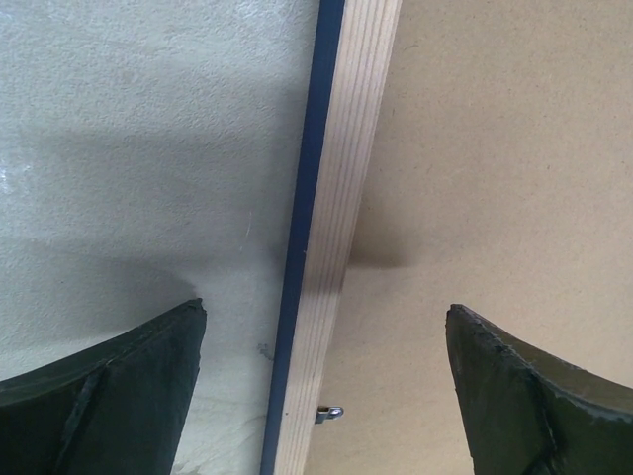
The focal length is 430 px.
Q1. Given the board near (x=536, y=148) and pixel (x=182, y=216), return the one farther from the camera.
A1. The board near (x=536, y=148)

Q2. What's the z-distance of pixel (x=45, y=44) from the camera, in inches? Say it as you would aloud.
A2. Four inches

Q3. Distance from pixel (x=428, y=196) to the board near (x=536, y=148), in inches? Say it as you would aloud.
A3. Two inches

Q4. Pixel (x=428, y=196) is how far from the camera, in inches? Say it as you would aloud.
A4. Six inches

